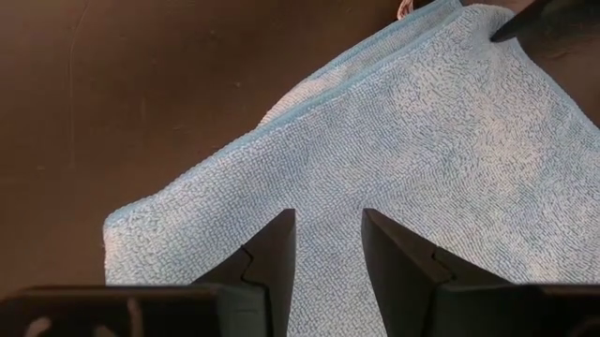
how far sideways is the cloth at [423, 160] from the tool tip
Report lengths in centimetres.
Right 6.1 cm
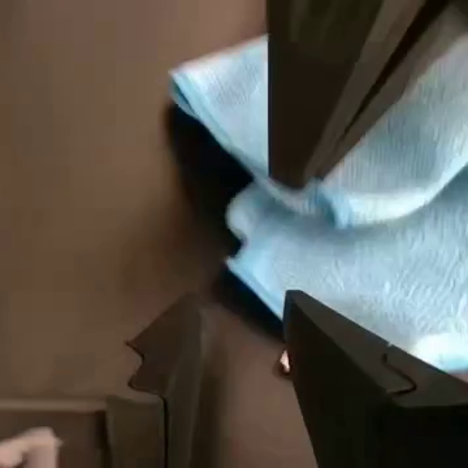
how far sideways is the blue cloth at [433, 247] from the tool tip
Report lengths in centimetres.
Right 7.2 cm
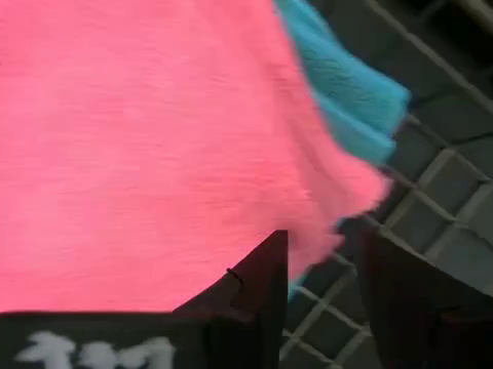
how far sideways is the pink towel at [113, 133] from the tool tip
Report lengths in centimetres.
Left 7.2 cm
